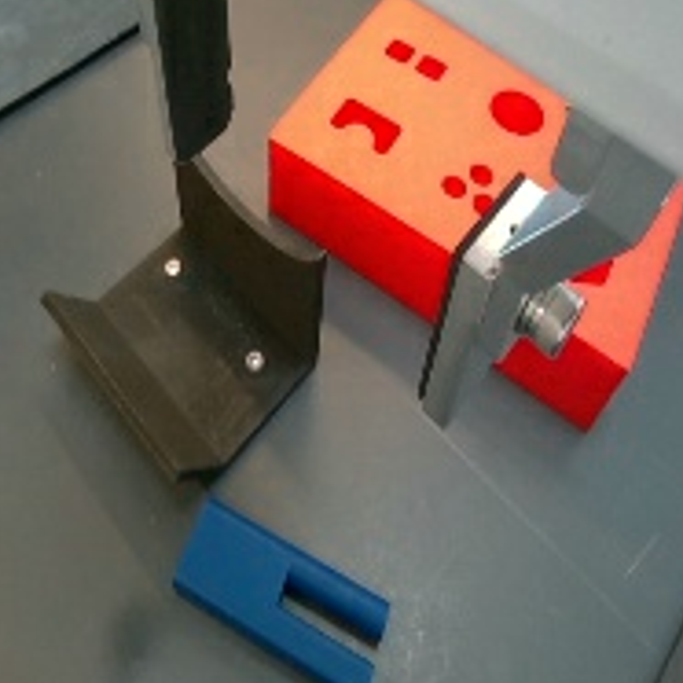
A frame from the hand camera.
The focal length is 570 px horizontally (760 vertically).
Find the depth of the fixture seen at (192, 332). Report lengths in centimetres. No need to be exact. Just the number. 34
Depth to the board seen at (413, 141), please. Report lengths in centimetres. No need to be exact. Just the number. 37
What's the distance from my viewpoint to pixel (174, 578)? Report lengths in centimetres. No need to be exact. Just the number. 27
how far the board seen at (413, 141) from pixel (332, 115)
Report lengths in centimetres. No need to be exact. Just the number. 5
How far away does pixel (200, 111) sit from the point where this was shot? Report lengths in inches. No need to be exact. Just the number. 6
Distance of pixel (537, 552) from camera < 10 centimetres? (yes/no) No.
